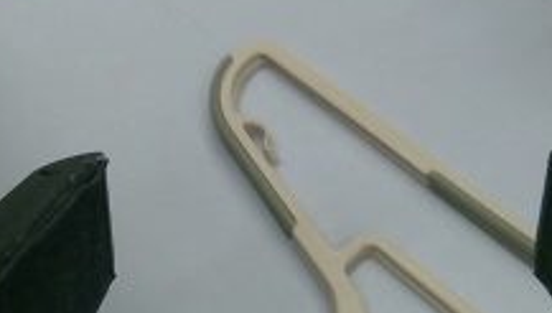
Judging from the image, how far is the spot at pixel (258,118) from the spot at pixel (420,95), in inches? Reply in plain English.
That's roughly 3.9 inches.
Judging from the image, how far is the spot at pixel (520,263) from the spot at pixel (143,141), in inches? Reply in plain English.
That's roughly 7.8 inches.
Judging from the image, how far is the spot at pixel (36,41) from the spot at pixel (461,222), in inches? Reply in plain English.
That's roughly 10.8 inches.
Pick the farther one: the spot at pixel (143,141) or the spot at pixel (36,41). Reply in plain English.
The spot at pixel (36,41) is the more distant one.
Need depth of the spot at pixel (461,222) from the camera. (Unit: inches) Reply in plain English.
Roughly 10.7 inches.
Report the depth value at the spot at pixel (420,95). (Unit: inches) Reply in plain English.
Looks like 12.9 inches.
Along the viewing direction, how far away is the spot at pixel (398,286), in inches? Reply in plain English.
About 9.8 inches from the camera.
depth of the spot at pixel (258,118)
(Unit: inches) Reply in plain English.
The depth is 12.2 inches.
